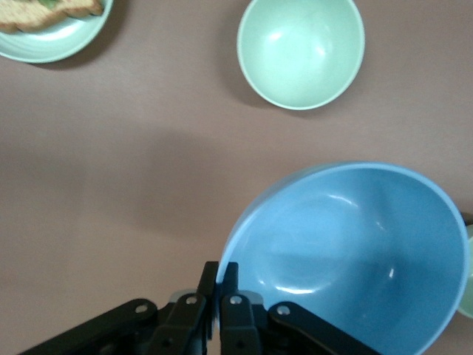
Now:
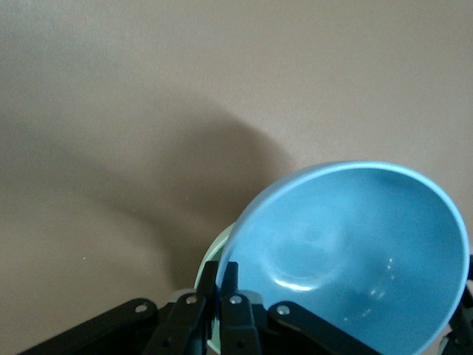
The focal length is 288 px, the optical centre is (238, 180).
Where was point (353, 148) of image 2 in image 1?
out of view
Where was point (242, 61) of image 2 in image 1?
[428, 143]
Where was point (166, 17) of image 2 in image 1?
[382, 136]
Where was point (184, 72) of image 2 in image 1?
[396, 160]
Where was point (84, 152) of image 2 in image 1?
hidden
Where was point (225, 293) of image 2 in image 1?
on the gripper
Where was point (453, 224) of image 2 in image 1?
moved
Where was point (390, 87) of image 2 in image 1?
out of view
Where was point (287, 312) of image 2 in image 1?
on the gripper
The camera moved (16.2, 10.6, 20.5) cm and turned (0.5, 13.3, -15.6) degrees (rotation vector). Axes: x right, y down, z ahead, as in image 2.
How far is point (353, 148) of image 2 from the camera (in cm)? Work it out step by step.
Same point in image 1: out of view, so can't triangulate
Depth by eye ≈ 26.3 cm
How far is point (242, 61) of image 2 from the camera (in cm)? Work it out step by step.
Same point in image 1: (428, 143)
Lens distortion: small
Without the rotation = (428, 143) rotated by (-0.5, -13.3, 15.6) degrees = (346, 188)
Shift in y = 188 - 61 = 127 px
Pixels from centre = 188 - 180 = 8 px
Depth = (focal length * move down - pixels from centre * move ahead) / shift = (288 * 10.6 - 8 * 20.5) / 127 = (3052.8 - 164) / 127 = 2888.8 / 127 = 22.7 cm
